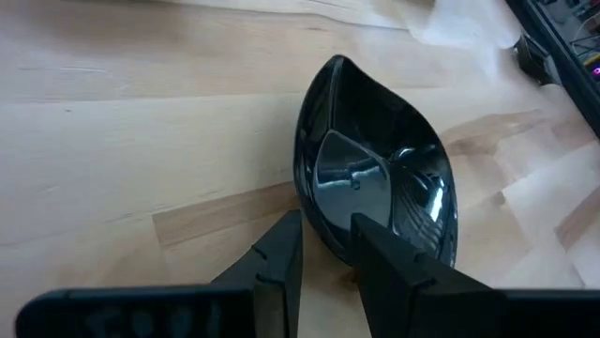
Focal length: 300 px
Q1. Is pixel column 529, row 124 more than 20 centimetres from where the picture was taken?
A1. yes

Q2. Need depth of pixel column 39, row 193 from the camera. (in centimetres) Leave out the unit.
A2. 8.4

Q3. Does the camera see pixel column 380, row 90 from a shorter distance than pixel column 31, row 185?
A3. no

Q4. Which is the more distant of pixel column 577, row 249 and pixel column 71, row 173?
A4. pixel column 577, row 249

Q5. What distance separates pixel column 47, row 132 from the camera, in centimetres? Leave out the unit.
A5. 9.1

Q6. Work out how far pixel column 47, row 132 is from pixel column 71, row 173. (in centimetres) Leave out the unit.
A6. 1.5

